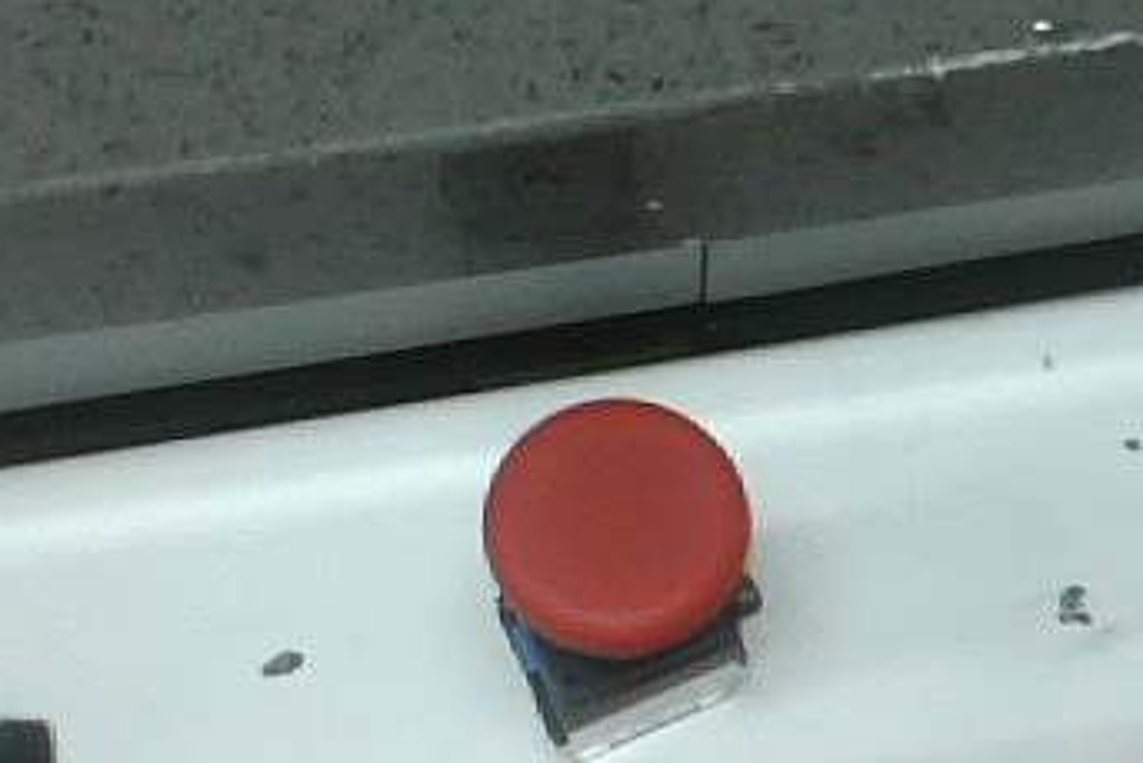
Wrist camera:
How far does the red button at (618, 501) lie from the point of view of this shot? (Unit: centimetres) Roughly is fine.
About 23 centimetres
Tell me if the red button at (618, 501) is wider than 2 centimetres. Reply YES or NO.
YES
